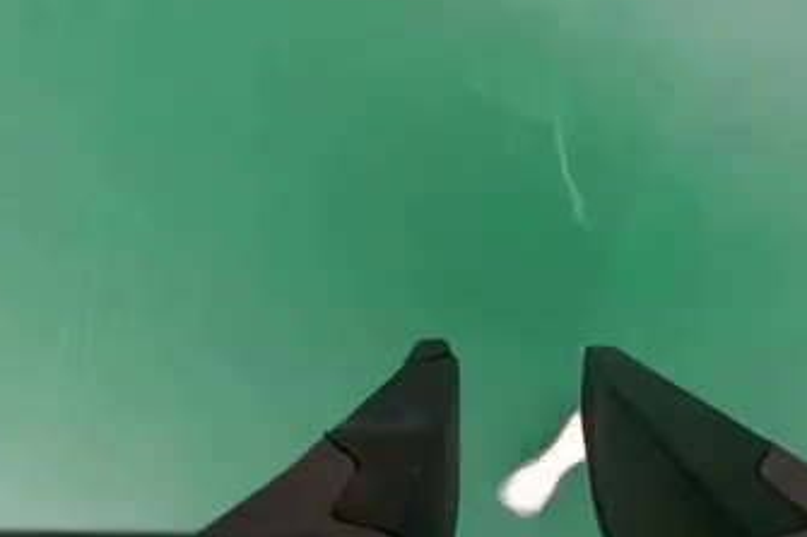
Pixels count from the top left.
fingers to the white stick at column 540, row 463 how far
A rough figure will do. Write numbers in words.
Sixty-two millimetres

